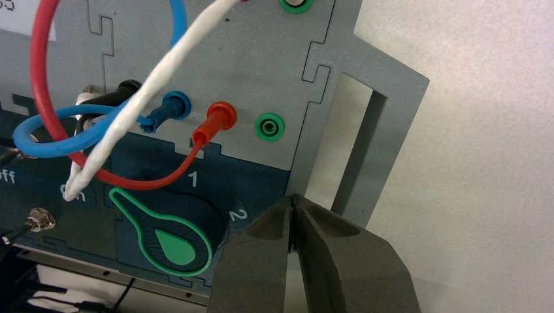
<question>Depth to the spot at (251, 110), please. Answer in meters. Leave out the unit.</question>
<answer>0.134</answer>
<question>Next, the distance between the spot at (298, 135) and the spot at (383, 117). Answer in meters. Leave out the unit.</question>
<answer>0.040</answer>
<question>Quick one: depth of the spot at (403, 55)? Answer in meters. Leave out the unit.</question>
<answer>0.197</answer>
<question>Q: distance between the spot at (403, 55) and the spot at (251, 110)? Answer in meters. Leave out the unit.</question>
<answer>0.131</answer>
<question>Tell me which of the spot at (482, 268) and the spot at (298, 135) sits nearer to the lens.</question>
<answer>spot at (298, 135)</answer>
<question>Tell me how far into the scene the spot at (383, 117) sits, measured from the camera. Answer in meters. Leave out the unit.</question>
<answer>0.127</answer>
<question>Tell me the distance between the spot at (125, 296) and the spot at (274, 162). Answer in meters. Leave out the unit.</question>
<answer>0.459</answer>
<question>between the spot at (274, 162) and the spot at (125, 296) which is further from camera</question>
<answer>spot at (125, 296)</answer>
